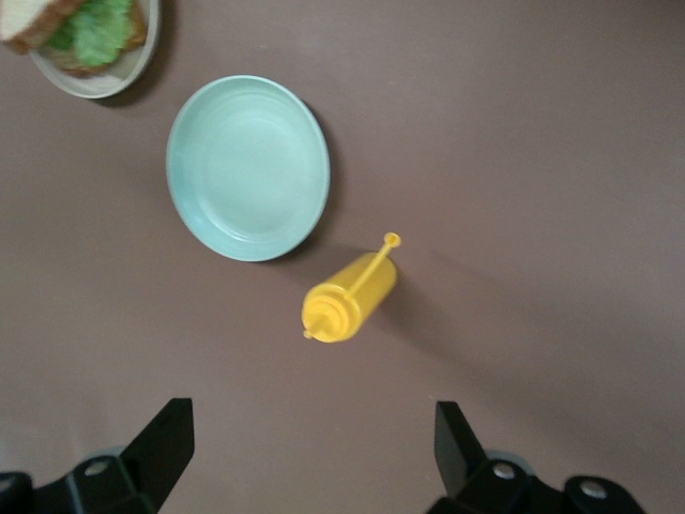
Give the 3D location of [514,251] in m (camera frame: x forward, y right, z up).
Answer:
(0.399, 0.163, 0.007)

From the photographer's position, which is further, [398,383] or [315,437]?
[315,437]

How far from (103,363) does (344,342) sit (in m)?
0.387

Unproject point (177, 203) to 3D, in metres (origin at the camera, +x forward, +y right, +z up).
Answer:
(0.484, -0.197, 0.064)

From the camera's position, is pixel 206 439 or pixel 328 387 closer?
pixel 328 387

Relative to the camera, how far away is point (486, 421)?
44.2 centimetres

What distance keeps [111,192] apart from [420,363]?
0.448 metres

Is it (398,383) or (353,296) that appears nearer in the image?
(353,296)

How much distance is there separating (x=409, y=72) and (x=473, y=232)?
168mm

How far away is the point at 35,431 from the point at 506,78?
86.9 cm

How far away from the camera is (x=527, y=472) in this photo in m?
0.105

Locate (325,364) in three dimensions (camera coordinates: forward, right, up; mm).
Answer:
(493, -23, -126)

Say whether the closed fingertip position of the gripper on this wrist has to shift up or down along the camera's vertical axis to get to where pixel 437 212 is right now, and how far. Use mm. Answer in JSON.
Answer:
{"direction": "up", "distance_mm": 106}

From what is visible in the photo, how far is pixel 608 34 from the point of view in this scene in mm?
343

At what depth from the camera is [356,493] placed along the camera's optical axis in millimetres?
516

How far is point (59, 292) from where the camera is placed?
2.001ft

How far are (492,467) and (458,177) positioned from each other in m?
0.334

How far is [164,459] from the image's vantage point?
0.126 meters

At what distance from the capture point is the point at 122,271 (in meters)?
0.563

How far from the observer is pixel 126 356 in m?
0.592

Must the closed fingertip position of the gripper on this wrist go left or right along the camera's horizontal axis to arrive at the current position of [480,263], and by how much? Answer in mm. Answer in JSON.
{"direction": "right", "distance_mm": 145}

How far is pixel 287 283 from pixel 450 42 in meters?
0.302

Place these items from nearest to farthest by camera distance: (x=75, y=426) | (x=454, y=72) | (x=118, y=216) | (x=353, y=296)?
(x=353, y=296)
(x=454, y=72)
(x=118, y=216)
(x=75, y=426)

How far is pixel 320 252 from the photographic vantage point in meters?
0.465

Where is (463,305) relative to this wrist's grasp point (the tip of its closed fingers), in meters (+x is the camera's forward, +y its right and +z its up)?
(0.260, 0.132, 0.012)

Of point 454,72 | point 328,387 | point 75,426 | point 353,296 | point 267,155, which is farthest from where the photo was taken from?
point 75,426

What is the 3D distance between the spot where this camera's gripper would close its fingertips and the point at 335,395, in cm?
34.9
